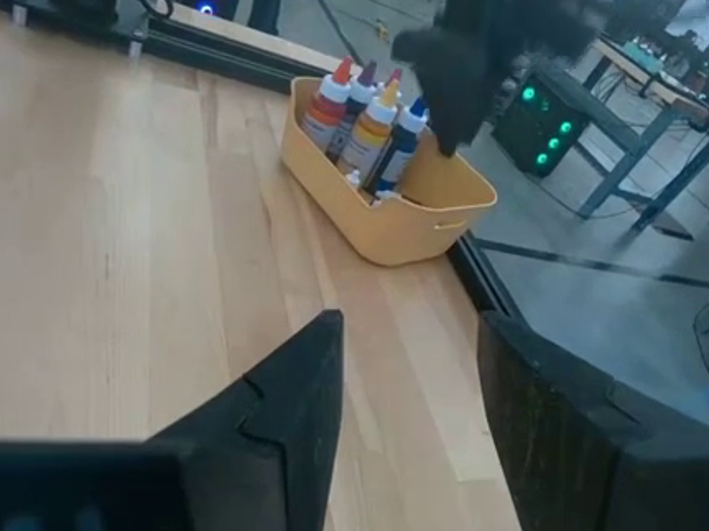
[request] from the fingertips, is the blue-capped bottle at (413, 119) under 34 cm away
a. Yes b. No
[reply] b. No
